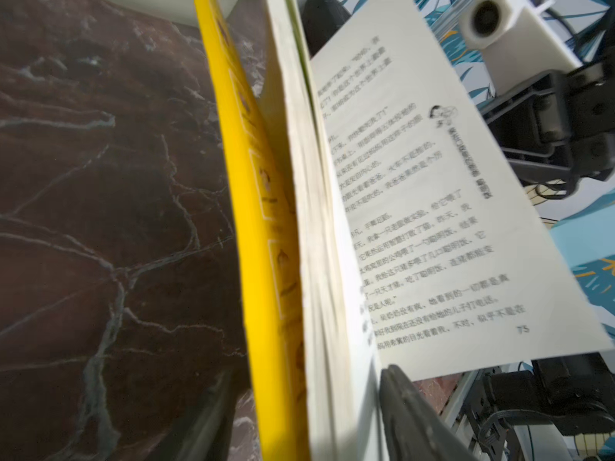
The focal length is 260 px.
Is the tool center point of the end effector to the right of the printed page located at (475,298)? no
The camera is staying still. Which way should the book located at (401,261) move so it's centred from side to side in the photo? left
